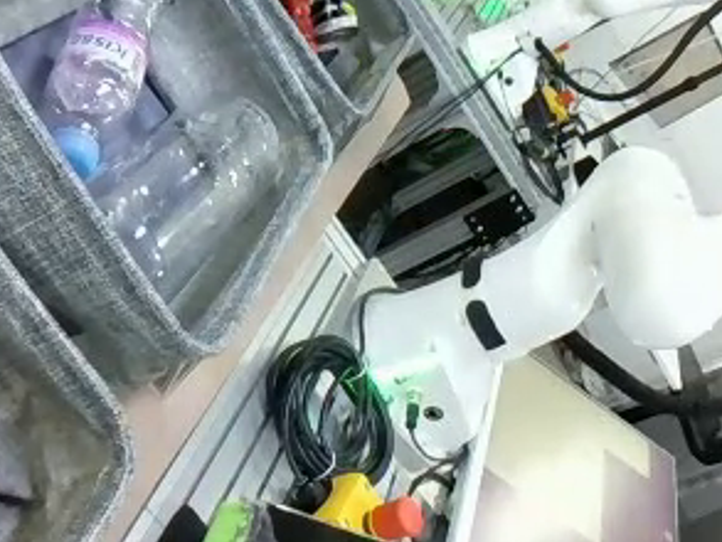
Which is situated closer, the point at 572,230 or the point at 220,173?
the point at 220,173

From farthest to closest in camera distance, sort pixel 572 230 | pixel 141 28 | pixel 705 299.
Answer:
1. pixel 572 230
2. pixel 705 299
3. pixel 141 28

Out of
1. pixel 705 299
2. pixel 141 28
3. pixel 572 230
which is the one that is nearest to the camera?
pixel 141 28

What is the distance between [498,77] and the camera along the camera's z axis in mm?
1935

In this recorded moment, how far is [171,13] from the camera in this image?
614 mm

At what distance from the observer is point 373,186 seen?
98.85 inches

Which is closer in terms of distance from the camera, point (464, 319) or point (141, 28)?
point (141, 28)

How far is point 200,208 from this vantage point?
0.586 metres

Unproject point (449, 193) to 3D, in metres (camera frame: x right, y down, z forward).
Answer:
(0.241, -0.210, 2.410)

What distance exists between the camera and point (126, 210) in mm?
540

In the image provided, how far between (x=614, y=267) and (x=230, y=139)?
39.8 centimetres

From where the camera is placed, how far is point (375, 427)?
36.35 inches

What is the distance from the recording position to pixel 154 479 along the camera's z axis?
48.6 centimetres

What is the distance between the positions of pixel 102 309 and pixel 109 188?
0.155 m

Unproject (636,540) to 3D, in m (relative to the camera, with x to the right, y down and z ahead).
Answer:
(0.371, 0.363, 1.128)

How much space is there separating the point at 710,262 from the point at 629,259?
7.7 cm

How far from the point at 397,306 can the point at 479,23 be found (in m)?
1.293

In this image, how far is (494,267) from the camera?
0.940 metres

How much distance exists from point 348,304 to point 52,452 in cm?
66.0

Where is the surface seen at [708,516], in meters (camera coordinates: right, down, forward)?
(1.141, 0.807, 2.716)

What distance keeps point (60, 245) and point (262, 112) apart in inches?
11.01

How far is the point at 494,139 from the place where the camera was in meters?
1.967
